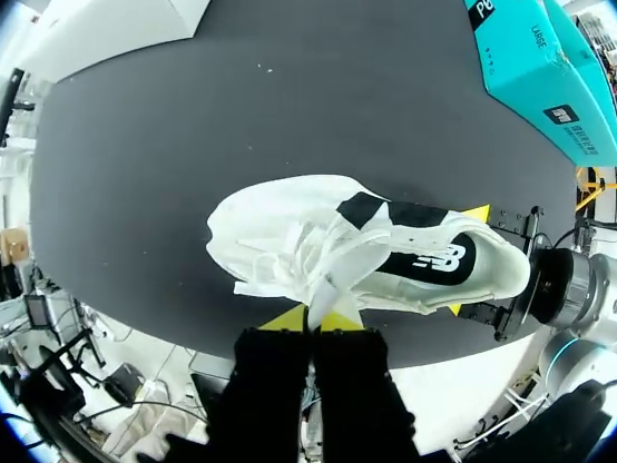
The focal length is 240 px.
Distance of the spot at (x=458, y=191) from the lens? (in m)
~0.240 m
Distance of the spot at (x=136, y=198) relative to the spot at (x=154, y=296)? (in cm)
~12.3 cm
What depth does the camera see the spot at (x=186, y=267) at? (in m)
~0.239 m
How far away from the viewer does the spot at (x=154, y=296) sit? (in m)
~0.243 m
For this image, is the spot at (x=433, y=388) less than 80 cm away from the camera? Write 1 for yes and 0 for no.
0
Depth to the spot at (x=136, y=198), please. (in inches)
~8.8 in
